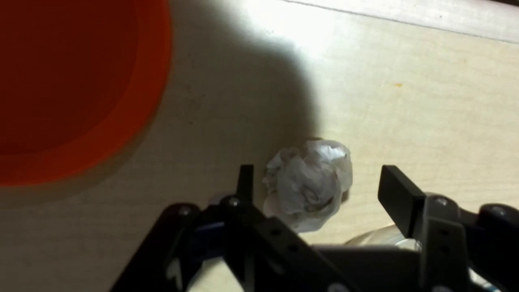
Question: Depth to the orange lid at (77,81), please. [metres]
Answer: 0.150 metres

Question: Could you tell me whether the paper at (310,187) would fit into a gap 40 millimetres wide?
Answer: no

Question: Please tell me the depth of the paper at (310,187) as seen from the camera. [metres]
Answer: 0.166 metres

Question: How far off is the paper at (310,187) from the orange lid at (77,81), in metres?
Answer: 0.133 metres

